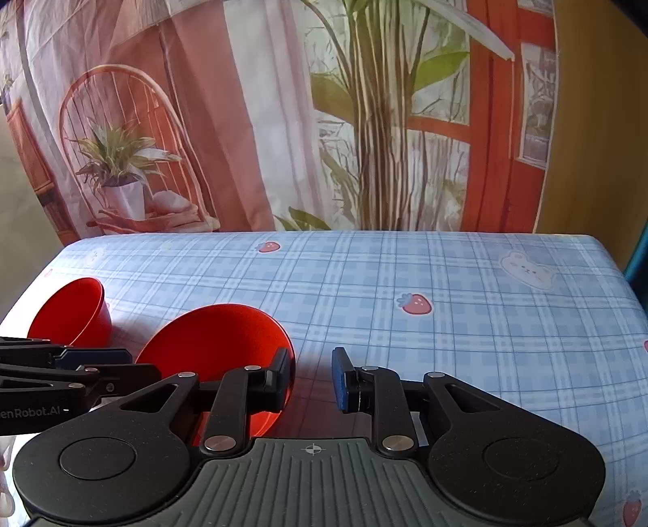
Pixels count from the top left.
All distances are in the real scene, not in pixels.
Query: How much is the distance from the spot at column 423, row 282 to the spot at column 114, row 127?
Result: 560 millimetres
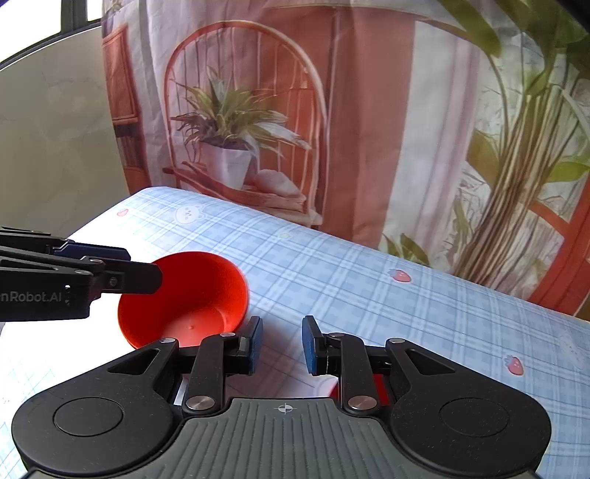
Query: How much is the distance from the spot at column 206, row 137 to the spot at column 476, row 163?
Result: 497 millimetres
